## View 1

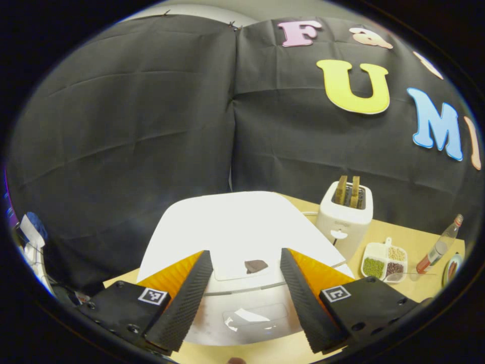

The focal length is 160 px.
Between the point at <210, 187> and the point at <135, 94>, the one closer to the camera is the point at <135, 94>.
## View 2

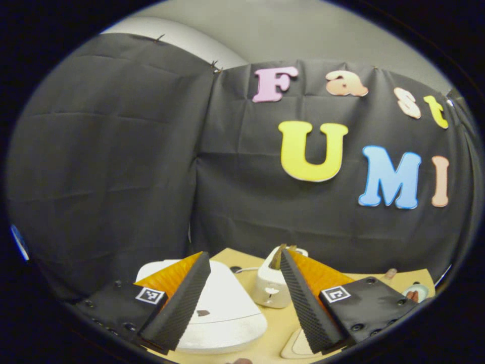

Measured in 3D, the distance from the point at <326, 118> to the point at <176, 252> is 1086 mm.
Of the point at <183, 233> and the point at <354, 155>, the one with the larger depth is the point at <183, 233>.
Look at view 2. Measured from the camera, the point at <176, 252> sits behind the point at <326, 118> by 144 mm.
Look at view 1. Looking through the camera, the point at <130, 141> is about 471 mm away.
